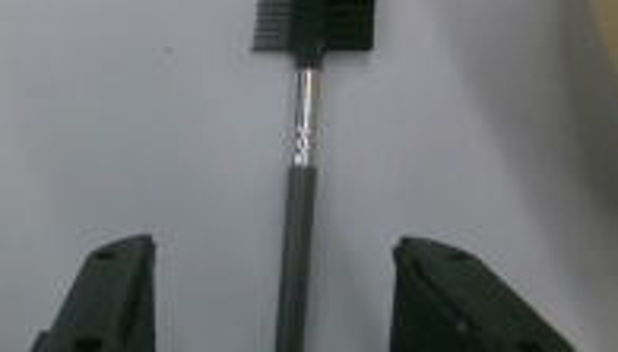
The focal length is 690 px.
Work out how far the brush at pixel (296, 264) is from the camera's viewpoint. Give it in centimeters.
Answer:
14.3
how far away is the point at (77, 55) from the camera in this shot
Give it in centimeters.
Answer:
14.9
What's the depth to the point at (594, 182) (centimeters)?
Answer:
14.9
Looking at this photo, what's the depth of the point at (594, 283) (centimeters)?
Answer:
14.6
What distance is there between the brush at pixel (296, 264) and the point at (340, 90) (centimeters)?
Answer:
3.8
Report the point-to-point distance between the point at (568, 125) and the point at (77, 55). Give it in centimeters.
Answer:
10.4
